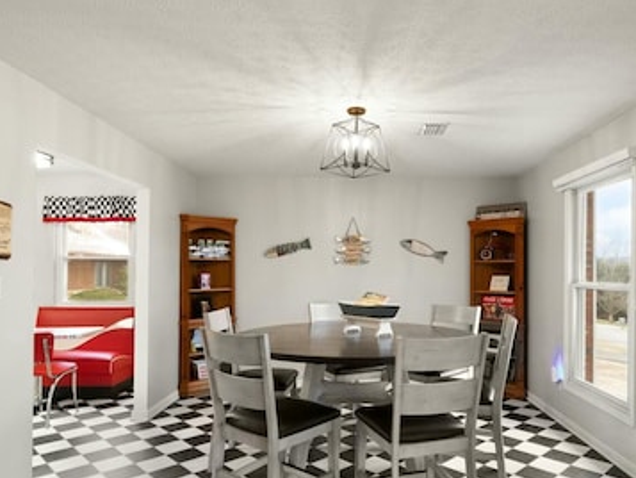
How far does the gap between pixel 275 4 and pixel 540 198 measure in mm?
3451

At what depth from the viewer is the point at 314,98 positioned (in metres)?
2.96

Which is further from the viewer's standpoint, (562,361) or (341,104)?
(562,361)

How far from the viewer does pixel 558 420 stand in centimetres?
384

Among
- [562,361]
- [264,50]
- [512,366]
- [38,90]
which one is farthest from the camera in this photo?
[512,366]

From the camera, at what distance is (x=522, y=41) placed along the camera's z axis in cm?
218

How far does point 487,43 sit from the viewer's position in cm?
220

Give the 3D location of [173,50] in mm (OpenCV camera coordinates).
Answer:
(-681, -892, 2428)

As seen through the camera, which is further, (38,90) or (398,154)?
(398,154)

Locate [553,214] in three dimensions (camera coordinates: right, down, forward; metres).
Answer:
(2.14, -0.21, 4.17)

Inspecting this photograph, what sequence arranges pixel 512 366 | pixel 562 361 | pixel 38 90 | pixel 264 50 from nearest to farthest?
pixel 264 50, pixel 38 90, pixel 562 361, pixel 512 366

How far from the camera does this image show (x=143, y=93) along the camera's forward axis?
119 inches

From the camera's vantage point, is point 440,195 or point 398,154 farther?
point 440,195

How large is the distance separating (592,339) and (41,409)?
4889mm

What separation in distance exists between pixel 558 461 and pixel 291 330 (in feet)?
6.66

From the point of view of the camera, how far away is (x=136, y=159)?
403 cm

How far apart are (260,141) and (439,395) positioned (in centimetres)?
265

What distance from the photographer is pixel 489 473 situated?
2.81 metres

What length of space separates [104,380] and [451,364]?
3.89 m

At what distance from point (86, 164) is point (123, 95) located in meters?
0.60

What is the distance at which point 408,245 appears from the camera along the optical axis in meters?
5.21

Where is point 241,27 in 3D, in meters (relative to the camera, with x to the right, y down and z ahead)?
(-0.32, -0.90, 2.16)

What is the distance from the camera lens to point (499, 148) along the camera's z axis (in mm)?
3993
